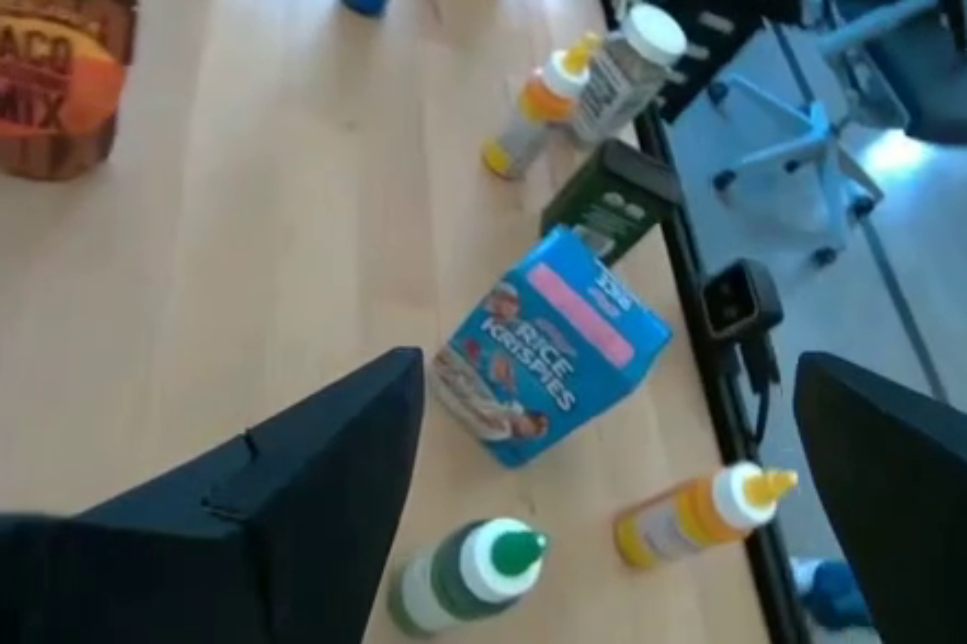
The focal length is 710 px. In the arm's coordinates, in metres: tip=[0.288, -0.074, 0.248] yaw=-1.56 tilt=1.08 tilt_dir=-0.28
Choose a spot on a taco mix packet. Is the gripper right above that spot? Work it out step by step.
Taco mix packet: pixel (36, 51)
Going straight down, the gripper lands: below the image
Error right in the image ~ -0.158 m
Error up in the image ~ 0.195 m
Image right, in the arm's axes = (cos(yaw), sin(yaw)) = (cos(-1.56), sin(-1.56)) = (0.011, -1.000)
Image up, in the arm's axes = (-sin(yaw), cos(yaw)) = (1.000, 0.011)
Move = error right * image right + error up * image up = -0.158 * (0.011, -1.000) + 0.195 * (1.000, 0.011) = (0.193, 0.160) m
Goal = tip + move = (0.288, -0.074) + (0.193, 0.160) = (0.481, 0.086) m
Distance to move = sqrt(0.193**2 + 0.160**2) = 0.251 m
Lined up (within 0.02 m)? 0.251 >= 0.02, so no
